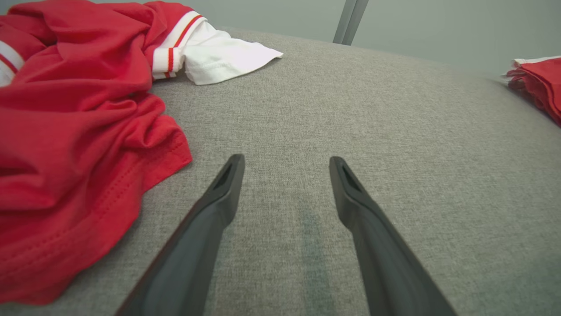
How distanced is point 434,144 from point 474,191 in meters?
0.047

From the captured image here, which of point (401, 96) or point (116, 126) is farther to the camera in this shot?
point (401, 96)

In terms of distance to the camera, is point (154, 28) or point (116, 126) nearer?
point (116, 126)

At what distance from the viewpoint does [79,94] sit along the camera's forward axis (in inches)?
3.70

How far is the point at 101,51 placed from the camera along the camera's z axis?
0.429 ft

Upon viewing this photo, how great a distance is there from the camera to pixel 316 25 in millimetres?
589

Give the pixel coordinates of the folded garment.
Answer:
[541, 85]

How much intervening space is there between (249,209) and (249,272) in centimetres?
3.1

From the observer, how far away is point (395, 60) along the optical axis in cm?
31.8

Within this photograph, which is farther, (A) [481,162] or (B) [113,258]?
(A) [481,162]

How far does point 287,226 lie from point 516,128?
0.987ft

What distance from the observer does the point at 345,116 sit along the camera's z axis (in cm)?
18.3

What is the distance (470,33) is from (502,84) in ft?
1.496

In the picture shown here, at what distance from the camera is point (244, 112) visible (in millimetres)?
165

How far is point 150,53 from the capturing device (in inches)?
6.24

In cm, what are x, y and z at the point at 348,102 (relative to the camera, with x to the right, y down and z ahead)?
(6.4, -4.6, 19.8)

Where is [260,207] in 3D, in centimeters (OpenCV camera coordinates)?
(-1.0, 3.1, 11.8)

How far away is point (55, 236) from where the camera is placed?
0.228 feet
